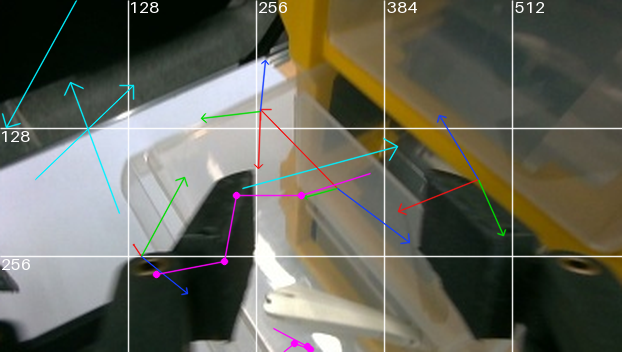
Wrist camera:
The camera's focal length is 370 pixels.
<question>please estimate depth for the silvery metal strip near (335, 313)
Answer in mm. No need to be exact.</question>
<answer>Close to 166 millimeters.</answer>
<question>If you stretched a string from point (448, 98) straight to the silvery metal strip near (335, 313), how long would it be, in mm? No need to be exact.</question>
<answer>roughly 104 millimeters</answer>
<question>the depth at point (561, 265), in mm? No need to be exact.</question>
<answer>Somewhere near 64 millimeters.</answer>
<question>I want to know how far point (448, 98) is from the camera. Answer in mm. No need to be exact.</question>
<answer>113 millimeters from the camera.</answer>
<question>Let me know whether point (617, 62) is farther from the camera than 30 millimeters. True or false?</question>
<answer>True.</answer>
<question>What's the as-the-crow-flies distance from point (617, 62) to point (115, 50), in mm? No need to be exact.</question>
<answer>Roughly 1432 millimeters in a straight line.</answer>
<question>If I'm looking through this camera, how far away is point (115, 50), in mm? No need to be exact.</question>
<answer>Its depth is about 1244 millimeters.</answer>
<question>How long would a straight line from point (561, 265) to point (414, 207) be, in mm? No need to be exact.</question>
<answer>About 66 millimeters, straight-line.</answer>
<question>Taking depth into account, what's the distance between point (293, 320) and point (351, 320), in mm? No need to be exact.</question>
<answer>I get 26 millimeters.</answer>
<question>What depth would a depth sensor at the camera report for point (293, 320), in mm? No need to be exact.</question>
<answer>It's 167 millimeters away.</answer>
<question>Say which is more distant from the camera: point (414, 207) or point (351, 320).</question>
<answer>Point (351, 320) is further.</answer>
